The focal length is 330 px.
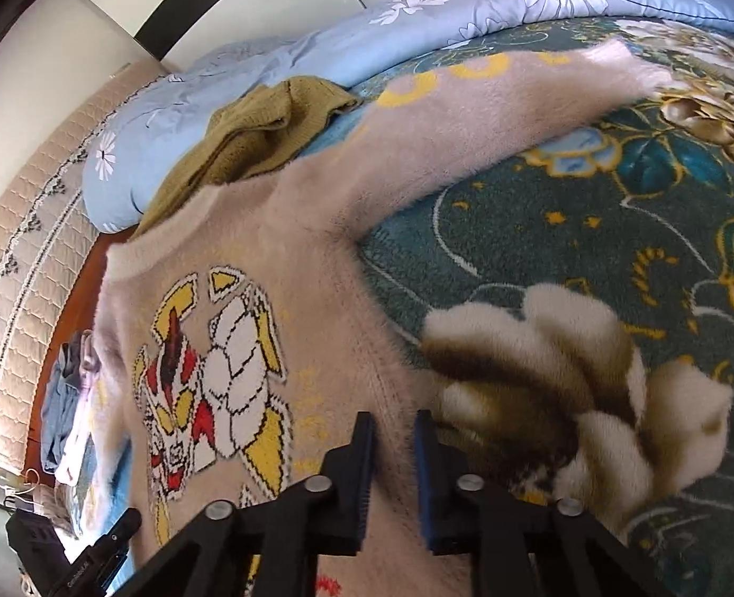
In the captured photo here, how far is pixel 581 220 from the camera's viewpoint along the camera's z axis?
0.129 m

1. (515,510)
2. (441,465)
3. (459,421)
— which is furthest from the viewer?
(459,421)

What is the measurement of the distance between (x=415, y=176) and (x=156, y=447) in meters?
0.283

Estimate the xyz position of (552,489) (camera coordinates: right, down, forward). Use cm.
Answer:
(6.4, 6.5, 8.4)

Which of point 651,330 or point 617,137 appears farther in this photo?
point 617,137

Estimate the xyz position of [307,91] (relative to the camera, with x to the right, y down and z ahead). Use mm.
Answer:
(-94, -314, 410)

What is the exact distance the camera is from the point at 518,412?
105 millimetres

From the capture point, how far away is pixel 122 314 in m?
0.274

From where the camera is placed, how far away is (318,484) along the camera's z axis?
75 mm

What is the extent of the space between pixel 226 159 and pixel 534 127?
13.10 inches

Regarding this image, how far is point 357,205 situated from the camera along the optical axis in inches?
8.06

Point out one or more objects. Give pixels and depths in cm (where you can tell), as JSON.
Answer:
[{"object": "olive sweater", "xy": [256, 127], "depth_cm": 37.1}, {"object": "light blue quilt", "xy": [331, 53]}]

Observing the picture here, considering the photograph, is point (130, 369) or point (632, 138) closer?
point (632, 138)

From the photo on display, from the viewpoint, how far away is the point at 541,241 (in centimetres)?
13.6

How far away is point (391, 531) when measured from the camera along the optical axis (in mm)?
96

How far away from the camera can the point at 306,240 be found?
0.695ft

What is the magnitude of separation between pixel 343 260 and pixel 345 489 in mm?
137

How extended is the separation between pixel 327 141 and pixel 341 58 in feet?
0.725
